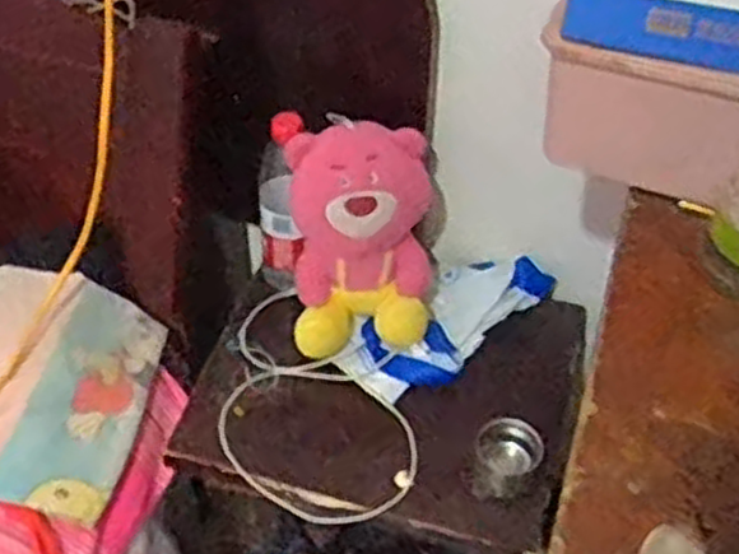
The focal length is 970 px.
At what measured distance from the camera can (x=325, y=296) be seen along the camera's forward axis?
1.07 metres

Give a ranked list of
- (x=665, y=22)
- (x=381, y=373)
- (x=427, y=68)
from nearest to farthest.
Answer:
1. (x=665, y=22)
2. (x=427, y=68)
3. (x=381, y=373)

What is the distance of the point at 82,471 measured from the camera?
960 mm

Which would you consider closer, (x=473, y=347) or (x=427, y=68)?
(x=427, y=68)

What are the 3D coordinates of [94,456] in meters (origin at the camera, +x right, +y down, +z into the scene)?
(-0.273, 0.178, 0.970)

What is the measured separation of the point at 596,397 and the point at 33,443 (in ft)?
1.94

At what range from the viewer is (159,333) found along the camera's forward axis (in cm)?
107.7

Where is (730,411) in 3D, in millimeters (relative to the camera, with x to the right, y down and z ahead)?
(218, 81, 592)

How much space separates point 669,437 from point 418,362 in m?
0.48

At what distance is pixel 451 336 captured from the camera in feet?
3.56

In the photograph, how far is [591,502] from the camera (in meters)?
0.55

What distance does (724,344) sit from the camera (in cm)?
61.9

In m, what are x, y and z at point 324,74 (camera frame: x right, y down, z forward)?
(-0.046, -0.206, 0.983)

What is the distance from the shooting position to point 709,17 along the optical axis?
1.951 ft

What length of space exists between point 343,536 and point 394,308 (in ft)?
0.85

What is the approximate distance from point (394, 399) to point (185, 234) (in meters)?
0.30

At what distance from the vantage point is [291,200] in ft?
3.35

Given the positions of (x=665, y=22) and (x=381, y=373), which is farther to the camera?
(x=381, y=373)

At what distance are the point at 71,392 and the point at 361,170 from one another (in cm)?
36.6

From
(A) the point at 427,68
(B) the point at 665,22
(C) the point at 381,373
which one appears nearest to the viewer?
(B) the point at 665,22

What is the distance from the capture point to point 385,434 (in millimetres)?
1011

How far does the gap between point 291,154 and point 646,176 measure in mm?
399
